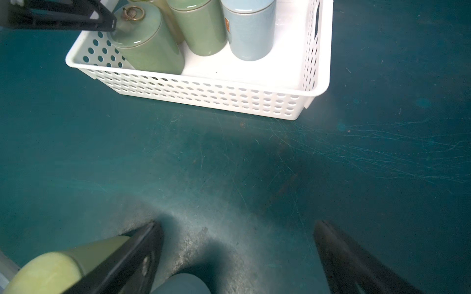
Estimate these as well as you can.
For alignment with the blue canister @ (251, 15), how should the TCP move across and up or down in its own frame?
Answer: It's 1.9 centimetres to the right and 12.9 centimetres up.
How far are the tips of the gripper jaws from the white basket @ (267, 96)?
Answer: Estimated at 15.1 centimetres.
